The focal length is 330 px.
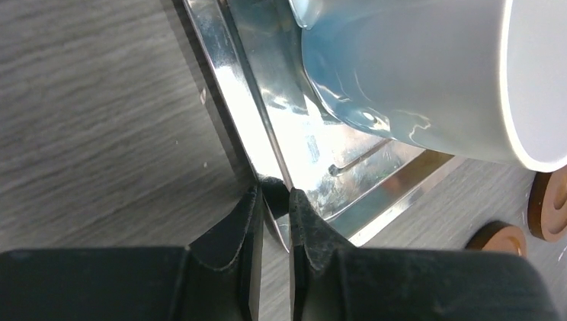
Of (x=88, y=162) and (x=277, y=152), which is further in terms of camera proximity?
(x=277, y=152)

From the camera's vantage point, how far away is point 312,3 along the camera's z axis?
135 millimetres

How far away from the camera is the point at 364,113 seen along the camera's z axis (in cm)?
13.7

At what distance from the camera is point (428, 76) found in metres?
0.099

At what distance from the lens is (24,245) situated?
10.9 cm

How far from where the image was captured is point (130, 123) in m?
0.118

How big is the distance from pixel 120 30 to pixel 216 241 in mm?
79

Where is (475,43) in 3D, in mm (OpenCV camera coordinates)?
(50, -30, 85)

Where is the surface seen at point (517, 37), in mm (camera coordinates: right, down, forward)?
(87, -45, 121)

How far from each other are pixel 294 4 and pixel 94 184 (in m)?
0.105

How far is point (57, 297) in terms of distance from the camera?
1.22 inches

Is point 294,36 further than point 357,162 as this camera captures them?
No

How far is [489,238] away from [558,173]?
12.4 centimetres

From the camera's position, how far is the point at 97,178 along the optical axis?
11.6 centimetres

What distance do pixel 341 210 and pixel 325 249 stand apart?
4.29 inches

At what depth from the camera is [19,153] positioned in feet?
0.337

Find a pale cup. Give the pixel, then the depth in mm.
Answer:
[428,54], 96 mm

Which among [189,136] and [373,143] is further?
[373,143]
